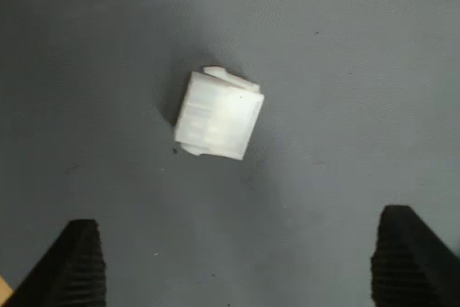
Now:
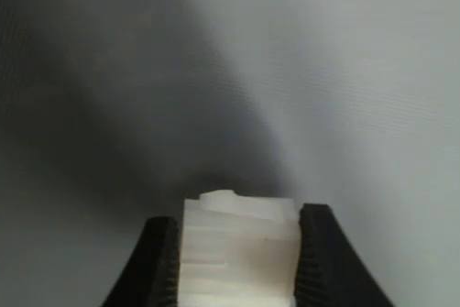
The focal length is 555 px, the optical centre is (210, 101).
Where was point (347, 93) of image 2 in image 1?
[315, 19]
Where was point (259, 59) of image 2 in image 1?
out of view
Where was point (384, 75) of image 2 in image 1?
[339, 7]
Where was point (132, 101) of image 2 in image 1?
[169, 25]
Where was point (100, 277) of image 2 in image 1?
[144, 159]
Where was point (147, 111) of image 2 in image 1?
[179, 33]
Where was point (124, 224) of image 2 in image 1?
[161, 117]
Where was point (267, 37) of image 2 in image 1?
out of view
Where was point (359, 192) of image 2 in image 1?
[326, 94]
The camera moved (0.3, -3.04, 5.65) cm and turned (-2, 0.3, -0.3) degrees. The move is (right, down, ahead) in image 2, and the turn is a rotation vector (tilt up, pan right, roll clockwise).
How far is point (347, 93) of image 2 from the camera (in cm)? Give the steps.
In image 1: (315, 19)
Lens distortion: small
Corrected for the turn = (315, 19) rotated by (2, -0.3, 0.3) degrees = (313, 0)
Parallax in y = 0 − 93 = -93 px
Pixels from centre = 0 − 101 = -101 px
Depth = (focal length × move down − pixels from centre × move ahead) / parallax = (555 × (-3.04) − (-101) × 5.65) / (-93) = (-1687.2 − (-570.65)) / (-93) = -1116.55 / (-93) = 12.0 cm
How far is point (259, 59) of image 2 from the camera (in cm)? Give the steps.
In image 1: out of view, so can't triangulate
Depth ≈ 11.8 cm
